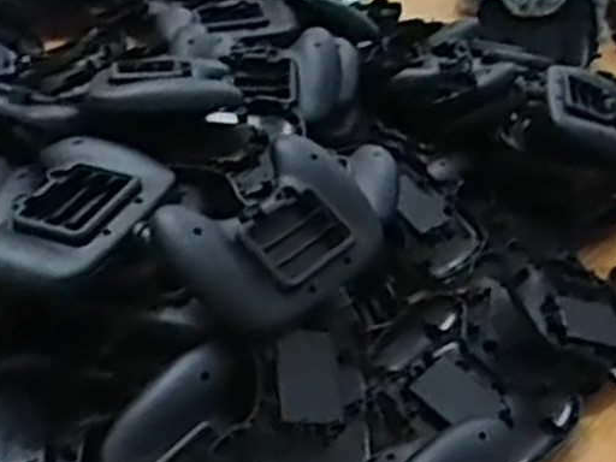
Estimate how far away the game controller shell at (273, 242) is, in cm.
50.7
